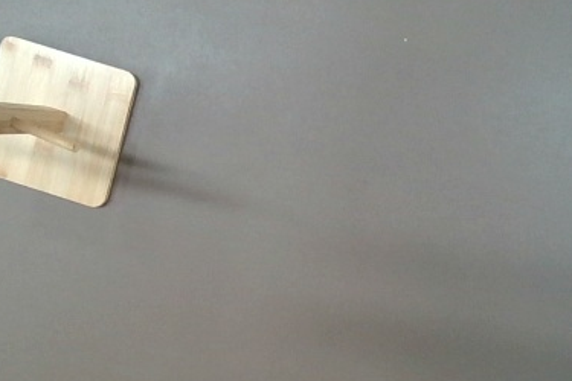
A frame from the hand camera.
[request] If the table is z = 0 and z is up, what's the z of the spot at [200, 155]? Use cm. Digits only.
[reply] 0.0
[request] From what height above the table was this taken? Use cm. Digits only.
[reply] 67.9
